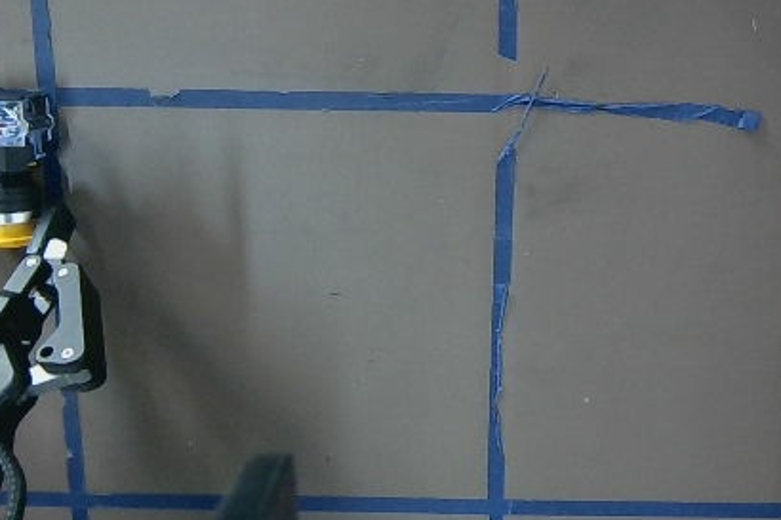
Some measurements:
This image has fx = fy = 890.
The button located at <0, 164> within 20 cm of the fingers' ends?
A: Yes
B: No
B

